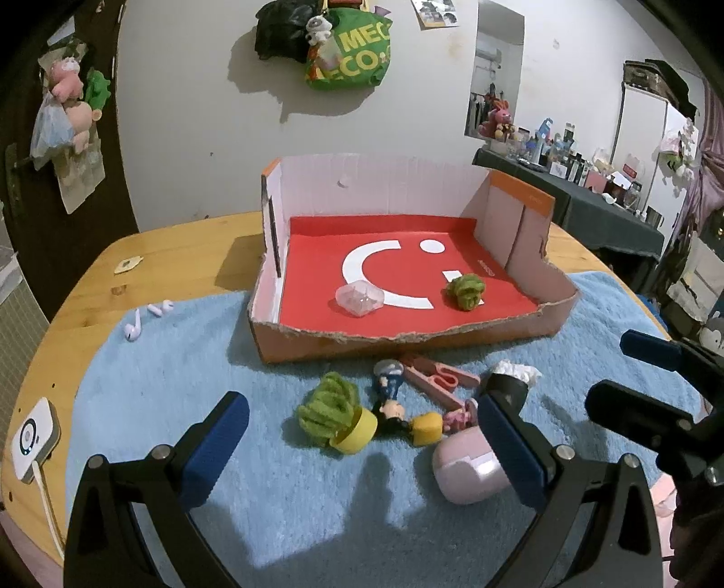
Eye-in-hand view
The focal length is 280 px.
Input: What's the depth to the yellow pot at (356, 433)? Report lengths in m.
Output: 0.139 meters
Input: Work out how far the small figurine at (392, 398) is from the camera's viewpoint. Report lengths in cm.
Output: 17.1 centimeters
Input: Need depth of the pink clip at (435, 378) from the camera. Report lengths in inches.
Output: 7.2 inches
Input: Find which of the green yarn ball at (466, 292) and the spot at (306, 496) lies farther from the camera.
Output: the green yarn ball at (466, 292)
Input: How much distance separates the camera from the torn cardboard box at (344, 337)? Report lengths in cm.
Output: 16.4 centimeters
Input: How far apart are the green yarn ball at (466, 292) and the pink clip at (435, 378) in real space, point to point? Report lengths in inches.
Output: 3.7 inches
